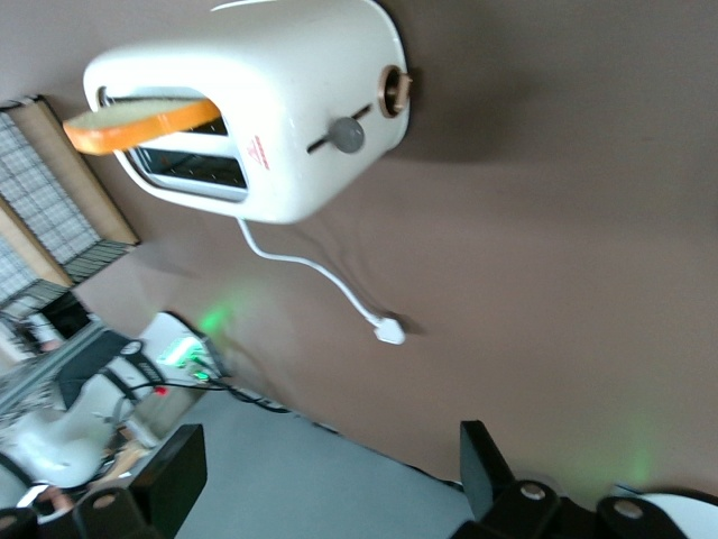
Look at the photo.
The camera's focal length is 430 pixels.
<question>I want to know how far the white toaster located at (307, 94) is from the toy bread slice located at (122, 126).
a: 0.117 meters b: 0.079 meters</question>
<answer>a: 0.117 meters</answer>
